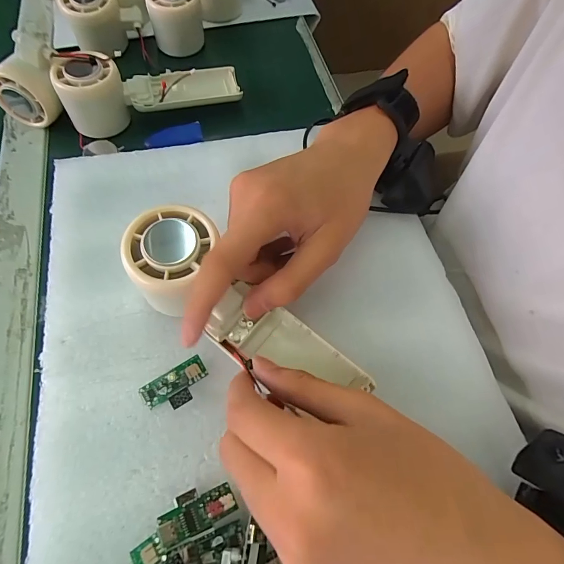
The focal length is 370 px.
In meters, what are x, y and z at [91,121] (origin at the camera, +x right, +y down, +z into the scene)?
(-0.175, -0.148, 0.327)

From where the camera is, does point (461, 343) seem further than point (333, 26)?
No

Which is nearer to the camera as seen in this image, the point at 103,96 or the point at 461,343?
the point at 461,343

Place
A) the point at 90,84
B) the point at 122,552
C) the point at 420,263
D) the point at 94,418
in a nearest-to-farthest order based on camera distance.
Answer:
the point at 122,552 < the point at 94,418 < the point at 420,263 < the point at 90,84

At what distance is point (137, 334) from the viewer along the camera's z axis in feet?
0.774

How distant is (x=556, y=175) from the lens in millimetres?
196

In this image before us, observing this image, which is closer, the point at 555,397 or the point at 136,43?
the point at 555,397

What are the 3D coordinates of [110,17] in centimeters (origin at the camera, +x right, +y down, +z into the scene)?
(-17.8, -27.4, 36.3)

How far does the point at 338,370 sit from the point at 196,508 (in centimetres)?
10.2

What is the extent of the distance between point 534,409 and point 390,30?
0.793 m

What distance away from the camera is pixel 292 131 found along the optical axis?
0.324 metres

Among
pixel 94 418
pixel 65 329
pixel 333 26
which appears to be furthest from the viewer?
pixel 333 26

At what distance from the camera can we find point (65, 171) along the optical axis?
0.952ft

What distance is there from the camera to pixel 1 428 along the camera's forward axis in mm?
236

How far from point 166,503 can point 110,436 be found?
0.155 ft

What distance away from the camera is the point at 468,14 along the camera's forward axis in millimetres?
273

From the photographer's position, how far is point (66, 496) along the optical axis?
19.6 centimetres

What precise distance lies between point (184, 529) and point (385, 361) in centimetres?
14.7

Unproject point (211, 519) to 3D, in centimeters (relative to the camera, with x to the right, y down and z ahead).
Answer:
(-3.5, 11.6, 18.6)

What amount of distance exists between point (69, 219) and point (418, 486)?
27.7 cm

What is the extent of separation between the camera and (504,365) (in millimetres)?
264

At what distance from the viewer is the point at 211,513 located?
0.187m

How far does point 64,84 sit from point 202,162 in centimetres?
13.6
